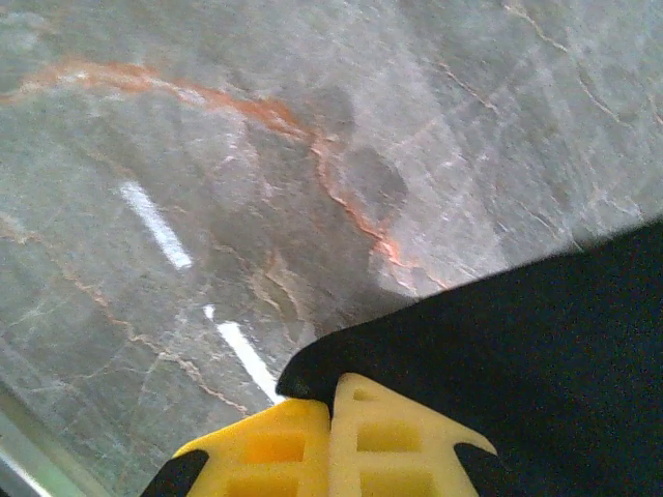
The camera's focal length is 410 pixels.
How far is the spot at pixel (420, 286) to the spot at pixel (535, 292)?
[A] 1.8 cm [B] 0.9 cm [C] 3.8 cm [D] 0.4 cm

C

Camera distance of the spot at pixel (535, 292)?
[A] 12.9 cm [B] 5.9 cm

A

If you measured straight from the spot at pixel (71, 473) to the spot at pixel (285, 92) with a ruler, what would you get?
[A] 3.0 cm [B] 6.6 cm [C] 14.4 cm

C

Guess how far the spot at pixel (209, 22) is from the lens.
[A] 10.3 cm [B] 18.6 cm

A

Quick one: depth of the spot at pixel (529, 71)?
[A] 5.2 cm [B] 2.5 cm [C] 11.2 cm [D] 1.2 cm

C

